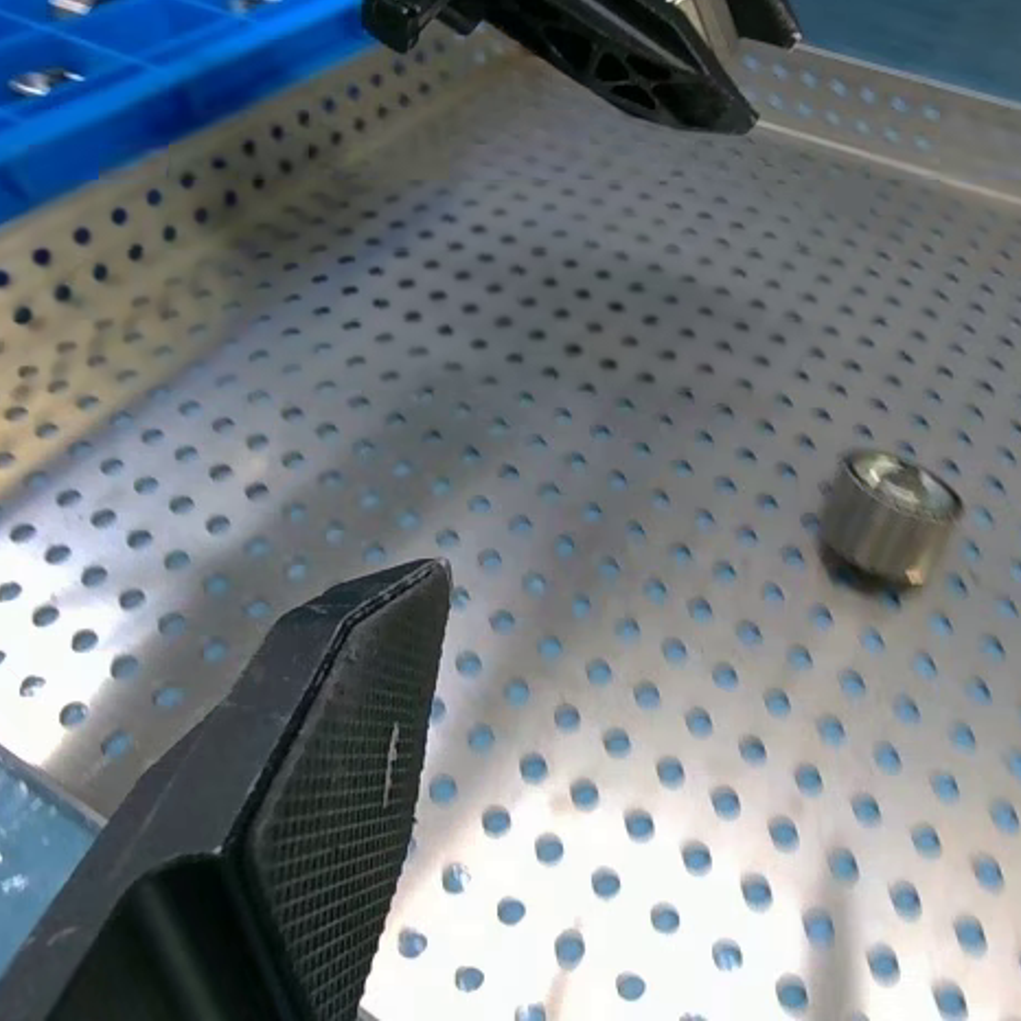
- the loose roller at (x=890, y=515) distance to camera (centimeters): 24
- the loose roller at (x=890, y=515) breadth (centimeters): 4
